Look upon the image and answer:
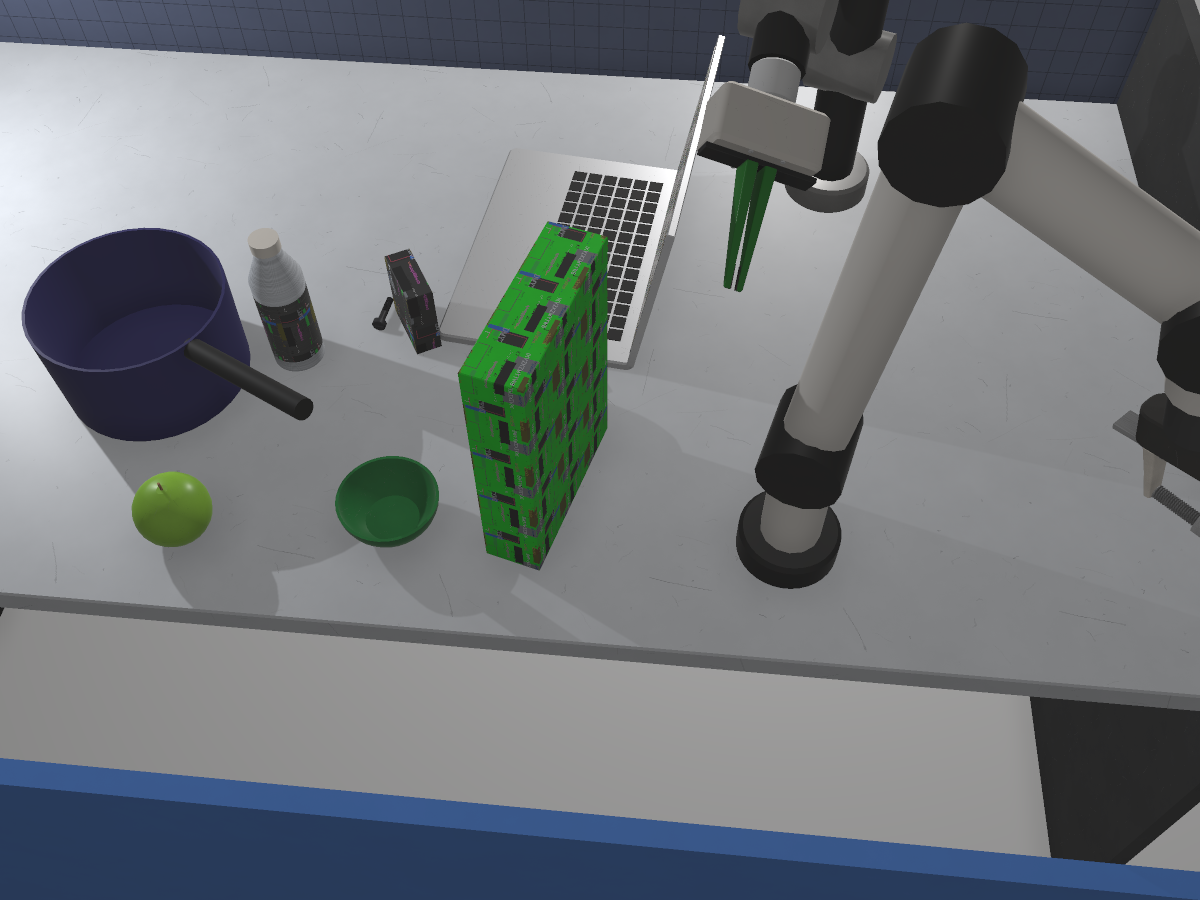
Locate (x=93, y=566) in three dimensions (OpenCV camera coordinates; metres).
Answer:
(-0.487, 0.112, 1.110)

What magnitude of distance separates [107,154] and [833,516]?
3.365ft

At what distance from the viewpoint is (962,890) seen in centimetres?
85.1

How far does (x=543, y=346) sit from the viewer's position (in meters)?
0.914

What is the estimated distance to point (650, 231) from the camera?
1364 mm

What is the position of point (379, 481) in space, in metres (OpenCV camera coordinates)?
(-0.219, 0.031, 1.148)

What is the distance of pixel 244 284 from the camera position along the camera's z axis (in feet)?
4.371

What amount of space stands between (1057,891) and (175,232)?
102.7 cm

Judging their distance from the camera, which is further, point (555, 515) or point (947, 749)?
point (947, 749)

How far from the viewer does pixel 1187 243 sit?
0.696m

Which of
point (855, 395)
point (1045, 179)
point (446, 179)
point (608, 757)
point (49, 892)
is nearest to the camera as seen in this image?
point (1045, 179)

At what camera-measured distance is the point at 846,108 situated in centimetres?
129.6

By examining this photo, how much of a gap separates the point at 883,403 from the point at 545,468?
1.351ft

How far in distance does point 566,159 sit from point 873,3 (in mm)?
420

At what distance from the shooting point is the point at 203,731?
1664mm

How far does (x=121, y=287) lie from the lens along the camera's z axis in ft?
4.165

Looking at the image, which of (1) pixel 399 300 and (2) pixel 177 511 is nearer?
(2) pixel 177 511
